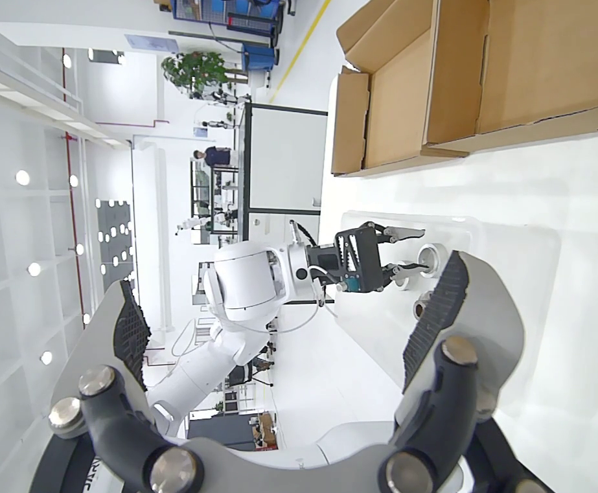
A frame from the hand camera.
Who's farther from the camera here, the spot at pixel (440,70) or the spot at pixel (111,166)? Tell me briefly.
It's the spot at pixel (111,166).
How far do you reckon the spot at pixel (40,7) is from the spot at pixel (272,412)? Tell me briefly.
Estimated: 19.8 feet.
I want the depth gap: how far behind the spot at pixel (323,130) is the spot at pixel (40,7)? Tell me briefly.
The spot at pixel (40,7) sits 7.3 feet further back.
